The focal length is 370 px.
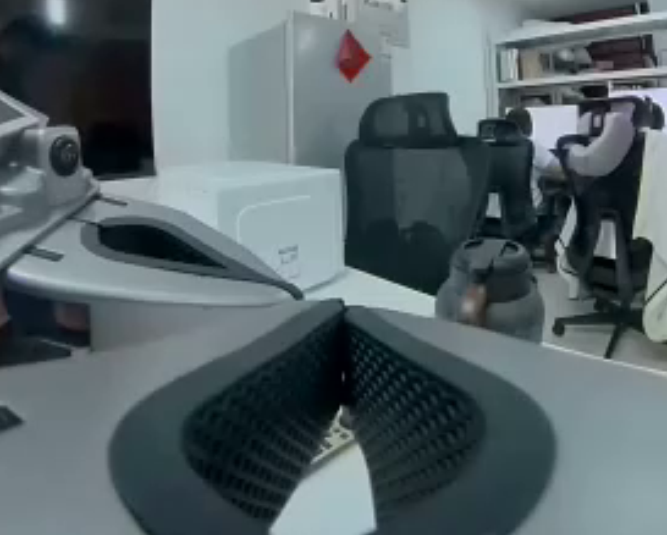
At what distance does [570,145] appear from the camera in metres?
1.344

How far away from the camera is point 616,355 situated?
63.12 inches

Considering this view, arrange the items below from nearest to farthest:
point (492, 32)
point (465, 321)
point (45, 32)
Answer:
1. point (465, 321)
2. point (45, 32)
3. point (492, 32)

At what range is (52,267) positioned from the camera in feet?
0.385

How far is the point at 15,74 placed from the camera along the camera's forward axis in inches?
23.16

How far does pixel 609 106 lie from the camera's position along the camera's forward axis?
1173 millimetres

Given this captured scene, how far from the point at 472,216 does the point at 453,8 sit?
236.9cm

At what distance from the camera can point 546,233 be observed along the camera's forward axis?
2422 millimetres

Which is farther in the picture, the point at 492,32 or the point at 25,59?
the point at 492,32

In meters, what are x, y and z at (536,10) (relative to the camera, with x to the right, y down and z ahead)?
(2.490, -2.857, 3.266)

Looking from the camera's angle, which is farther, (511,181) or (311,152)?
(511,181)

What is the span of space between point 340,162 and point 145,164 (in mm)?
719

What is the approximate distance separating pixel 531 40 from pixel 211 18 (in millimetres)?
2731

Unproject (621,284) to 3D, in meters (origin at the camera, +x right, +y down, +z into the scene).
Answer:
(1.199, 0.161, 1.383)

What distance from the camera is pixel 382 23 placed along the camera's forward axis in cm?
167.4

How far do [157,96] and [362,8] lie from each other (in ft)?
3.733

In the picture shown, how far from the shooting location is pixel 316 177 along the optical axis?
2.477 feet

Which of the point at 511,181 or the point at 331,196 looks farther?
the point at 511,181

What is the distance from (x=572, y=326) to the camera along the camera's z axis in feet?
6.267

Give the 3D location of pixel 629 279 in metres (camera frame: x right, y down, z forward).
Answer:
(1.215, 0.144, 1.352)

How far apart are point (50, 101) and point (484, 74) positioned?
3.250 meters

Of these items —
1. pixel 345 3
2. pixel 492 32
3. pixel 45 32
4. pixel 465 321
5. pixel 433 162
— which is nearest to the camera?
pixel 465 321

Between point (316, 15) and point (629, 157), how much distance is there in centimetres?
132.1
